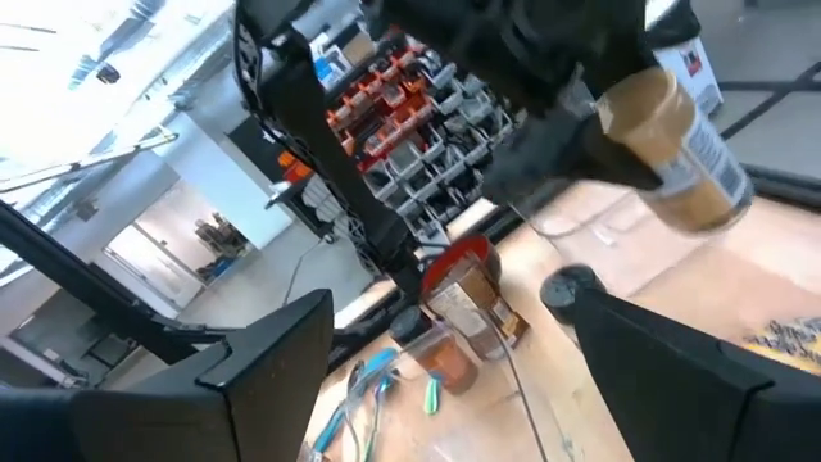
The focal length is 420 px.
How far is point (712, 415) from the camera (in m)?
0.063
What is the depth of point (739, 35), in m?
2.314
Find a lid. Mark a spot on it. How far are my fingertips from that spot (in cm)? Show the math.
Where the fingertips would meet: pixel (452, 304), depth: about 10.9 cm
Lid: pixel (412, 322), depth: about 43.9 cm
Ahead = object depth - fingertip depth = 43.9 - 10.9 = 33.0 cm
Right of the fingertips: about -1.1 cm
Down from the fingertips: about 7.6 cm
Total distance = sqrt(ahead^2 + right^2 + down^2) = sqrt(33.0^2 + (-1.1)^2 + 7.6^2) = 33.9 cm
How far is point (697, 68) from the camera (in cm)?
183.0
